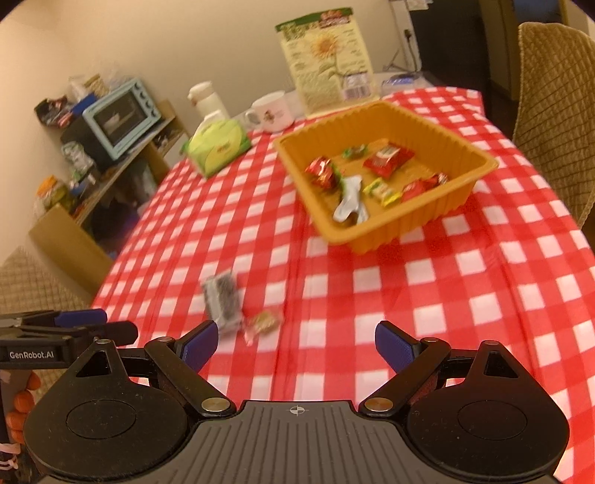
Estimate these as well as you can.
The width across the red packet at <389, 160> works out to four centimetres.
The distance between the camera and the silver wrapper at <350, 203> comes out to thirty-two centimetres.
